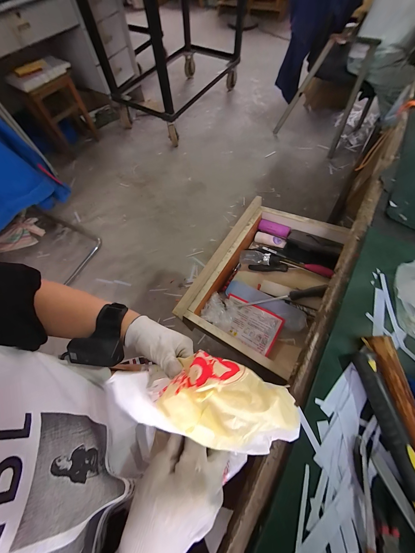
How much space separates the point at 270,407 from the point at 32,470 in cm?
17.2

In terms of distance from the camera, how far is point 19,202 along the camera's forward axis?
78.9 cm

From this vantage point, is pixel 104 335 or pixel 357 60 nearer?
pixel 104 335

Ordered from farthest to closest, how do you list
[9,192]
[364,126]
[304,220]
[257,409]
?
1. [364,126]
2. [9,192]
3. [304,220]
4. [257,409]

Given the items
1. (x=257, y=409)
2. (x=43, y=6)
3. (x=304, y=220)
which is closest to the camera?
(x=257, y=409)

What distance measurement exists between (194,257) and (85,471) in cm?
111.2

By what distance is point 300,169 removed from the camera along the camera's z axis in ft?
5.139

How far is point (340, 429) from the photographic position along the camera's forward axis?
0.753 ft

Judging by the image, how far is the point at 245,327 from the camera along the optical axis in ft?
1.553

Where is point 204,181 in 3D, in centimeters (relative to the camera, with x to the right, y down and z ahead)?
(-2.8, -78.2, 157.9)

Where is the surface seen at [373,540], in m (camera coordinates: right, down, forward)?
(0.165, 0.262, 0.192)

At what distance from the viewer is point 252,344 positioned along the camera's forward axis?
1.471ft

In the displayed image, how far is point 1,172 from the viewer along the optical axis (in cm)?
70.9

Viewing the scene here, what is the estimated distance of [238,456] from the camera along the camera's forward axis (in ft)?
0.749

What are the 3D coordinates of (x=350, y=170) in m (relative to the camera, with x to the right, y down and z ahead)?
(1.183, -0.878, 1.597)

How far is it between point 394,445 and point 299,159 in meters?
1.925

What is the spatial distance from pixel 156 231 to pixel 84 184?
3.101 feet

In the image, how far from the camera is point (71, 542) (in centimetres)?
13.1

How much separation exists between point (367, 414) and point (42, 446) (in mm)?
333

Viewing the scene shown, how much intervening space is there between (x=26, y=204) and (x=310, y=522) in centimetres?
119.9

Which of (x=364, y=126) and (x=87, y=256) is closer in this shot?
(x=87, y=256)

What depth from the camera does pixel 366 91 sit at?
54.70 inches
